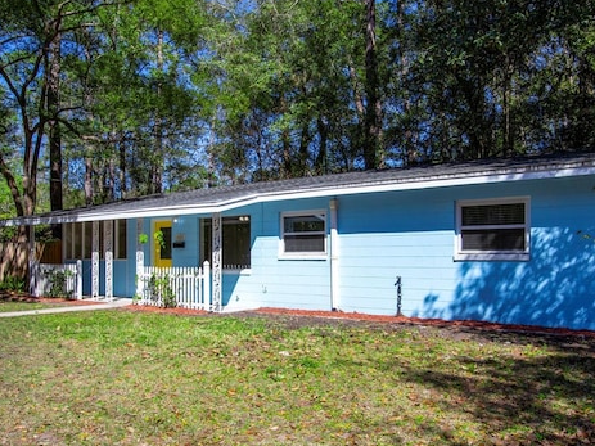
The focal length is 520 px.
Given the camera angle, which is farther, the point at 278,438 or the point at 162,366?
the point at 162,366

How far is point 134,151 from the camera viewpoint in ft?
82.3

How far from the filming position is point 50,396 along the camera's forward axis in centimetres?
541

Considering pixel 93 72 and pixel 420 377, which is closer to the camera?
pixel 420 377

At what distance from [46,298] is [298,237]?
851 cm

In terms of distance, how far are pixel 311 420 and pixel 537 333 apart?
4966 mm

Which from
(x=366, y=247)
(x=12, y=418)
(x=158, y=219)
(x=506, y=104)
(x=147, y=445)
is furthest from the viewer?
(x=506, y=104)

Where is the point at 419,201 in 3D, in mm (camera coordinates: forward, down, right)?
(9872, -422, 2356)

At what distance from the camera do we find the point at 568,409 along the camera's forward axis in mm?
4381

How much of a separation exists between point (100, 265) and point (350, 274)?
334 inches

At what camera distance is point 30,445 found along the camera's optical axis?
4171 mm

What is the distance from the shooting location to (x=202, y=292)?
40.7 feet

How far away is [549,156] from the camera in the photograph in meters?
9.03

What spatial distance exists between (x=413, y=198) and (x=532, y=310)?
300 centimetres

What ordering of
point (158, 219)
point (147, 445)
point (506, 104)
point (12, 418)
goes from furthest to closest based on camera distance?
point (506, 104), point (158, 219), point (12, 418), point (147, 445)

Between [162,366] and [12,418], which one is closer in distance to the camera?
[12,418]

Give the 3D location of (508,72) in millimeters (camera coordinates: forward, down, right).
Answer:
(16801, -4997, 6998)

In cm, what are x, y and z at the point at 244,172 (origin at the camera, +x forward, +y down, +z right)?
(2849, -271, -280)

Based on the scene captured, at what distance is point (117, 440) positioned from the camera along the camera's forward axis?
13.7 feet

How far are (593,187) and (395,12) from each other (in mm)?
15935

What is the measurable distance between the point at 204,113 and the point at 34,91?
20.4ft

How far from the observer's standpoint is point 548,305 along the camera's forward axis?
825 centimetres

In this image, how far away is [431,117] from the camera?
19.8 m
